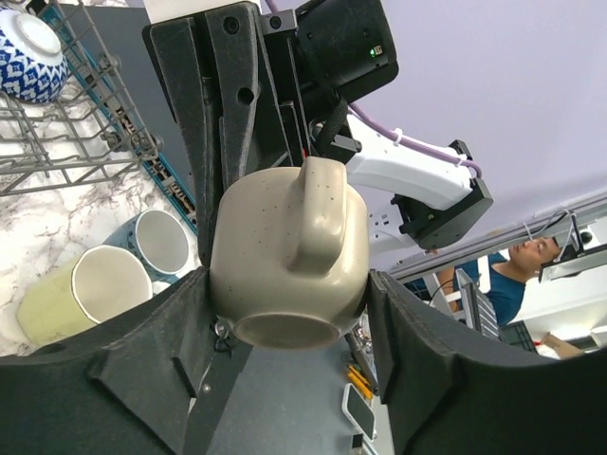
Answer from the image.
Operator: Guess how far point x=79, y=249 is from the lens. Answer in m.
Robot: Approximately 0.454 m
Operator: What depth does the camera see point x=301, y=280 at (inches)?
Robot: Approximately 4.7 in
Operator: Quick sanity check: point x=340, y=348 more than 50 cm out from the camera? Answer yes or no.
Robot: Yes
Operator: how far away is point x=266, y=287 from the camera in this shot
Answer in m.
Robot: Approximately 0.121 m
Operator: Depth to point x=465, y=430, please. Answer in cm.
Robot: Approximately 6.4 cm
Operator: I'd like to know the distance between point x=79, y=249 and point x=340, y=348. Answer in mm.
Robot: Approximately 702 mm
